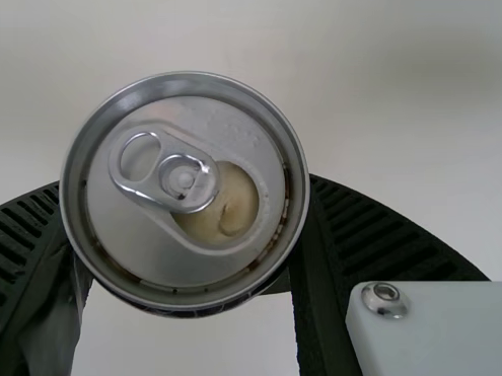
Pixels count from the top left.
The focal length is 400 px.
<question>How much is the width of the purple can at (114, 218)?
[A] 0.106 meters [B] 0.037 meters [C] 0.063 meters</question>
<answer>[C]</answer>
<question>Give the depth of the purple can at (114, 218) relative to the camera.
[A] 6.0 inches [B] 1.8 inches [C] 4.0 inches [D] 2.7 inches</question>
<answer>[C]</answer>
